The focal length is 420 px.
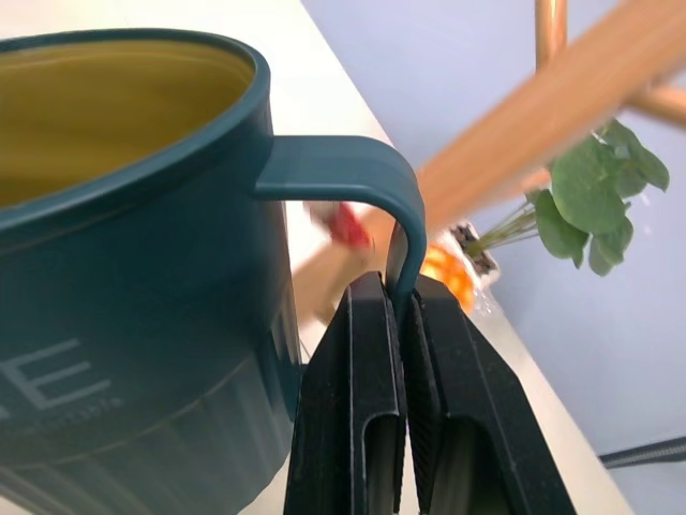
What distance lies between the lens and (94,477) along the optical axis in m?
0.09

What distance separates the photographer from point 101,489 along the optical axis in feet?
0.29

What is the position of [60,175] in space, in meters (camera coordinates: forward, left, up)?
(0.114, 0.075, 0.022)

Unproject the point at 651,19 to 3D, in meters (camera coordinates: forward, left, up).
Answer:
(0.114, -0.086, 0.065)

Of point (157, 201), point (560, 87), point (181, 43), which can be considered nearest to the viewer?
point (157, 201)

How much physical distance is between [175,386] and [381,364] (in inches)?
1.55

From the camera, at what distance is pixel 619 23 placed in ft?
0.39

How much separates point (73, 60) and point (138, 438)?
0.09 metres

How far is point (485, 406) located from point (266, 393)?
58 mm

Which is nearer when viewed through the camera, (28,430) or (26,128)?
(28,430)

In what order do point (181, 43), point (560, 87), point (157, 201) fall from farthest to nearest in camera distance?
point (560, 87) → point (181, 43) → point (157, 201)

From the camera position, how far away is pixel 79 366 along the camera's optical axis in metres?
0.06

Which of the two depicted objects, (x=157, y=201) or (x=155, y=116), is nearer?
(x=157, y=201)

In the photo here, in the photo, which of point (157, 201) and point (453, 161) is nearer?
point (157, 201)

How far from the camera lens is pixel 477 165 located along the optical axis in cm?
14.7

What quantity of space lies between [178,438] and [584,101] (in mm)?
144

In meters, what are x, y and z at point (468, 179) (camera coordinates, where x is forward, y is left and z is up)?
(0.151, -0.047, 0.028)

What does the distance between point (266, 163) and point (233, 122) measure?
13 millimetres

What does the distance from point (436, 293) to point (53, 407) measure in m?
0.07

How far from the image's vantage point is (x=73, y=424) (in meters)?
0.07

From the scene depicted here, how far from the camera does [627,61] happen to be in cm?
12.0

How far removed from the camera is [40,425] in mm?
70

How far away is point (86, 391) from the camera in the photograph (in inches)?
2.67
